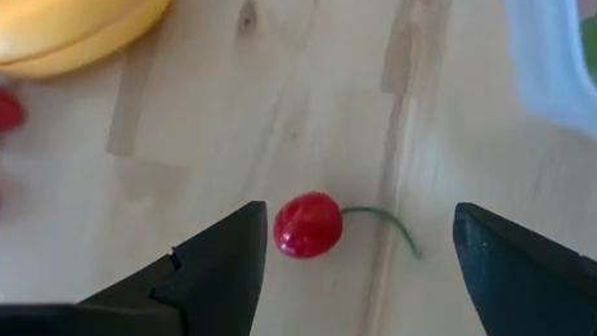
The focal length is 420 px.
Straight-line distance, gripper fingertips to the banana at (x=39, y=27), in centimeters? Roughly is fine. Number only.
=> 14
